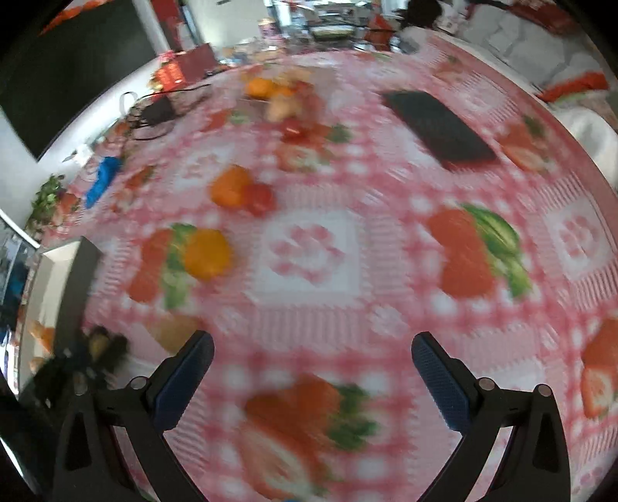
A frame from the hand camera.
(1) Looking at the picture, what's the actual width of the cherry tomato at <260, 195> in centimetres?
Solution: Maybe 2cm.
